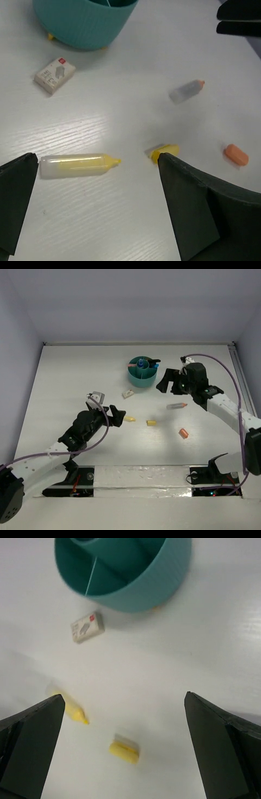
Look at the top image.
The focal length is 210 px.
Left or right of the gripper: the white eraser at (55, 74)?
Confirmed: left.
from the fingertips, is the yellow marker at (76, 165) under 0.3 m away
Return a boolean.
true
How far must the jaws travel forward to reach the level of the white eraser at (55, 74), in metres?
Looks like 0.162 m.
